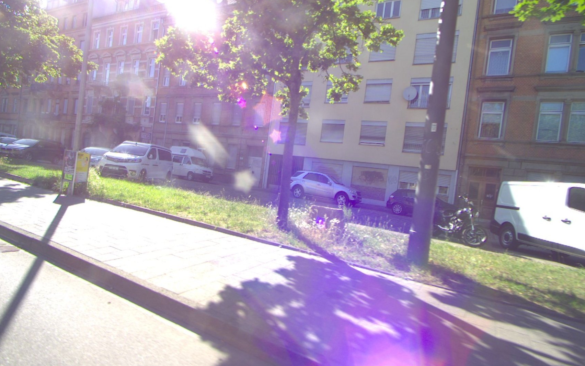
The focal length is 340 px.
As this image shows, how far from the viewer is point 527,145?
19.0 metres

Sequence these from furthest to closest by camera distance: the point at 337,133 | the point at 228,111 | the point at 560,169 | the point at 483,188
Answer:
the point at 228,111
the point at 337,133
the point at 483,188
the point at 560,169

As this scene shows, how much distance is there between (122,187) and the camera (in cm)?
1132

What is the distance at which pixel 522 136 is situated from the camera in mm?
19131

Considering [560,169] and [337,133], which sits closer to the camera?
[560,169]

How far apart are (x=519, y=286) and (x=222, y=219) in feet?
19.3

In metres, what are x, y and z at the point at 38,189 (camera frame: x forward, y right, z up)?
(10.29, -7.88, -0.20)

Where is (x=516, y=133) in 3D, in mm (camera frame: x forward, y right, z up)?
(19274, 12487, 2628)

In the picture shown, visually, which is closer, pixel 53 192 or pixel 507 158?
pixel 53 192

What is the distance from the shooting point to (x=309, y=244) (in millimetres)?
6411

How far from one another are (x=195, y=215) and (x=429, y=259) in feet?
17.0

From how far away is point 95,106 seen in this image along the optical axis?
3879cm

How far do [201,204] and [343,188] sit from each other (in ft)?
37.7

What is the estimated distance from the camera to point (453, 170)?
2066cm

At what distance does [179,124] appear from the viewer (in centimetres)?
3188

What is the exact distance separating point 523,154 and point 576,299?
55.4ft

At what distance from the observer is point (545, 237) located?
8889 mm

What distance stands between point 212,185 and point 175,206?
15.1m

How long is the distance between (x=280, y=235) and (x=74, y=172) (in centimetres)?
666

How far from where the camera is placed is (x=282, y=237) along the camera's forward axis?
6.67 m

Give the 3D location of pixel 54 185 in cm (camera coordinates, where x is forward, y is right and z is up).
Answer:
(1019, -730, -7)

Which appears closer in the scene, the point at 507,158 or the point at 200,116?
the point at 507,158

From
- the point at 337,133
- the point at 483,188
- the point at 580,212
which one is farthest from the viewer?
the point at 337,133
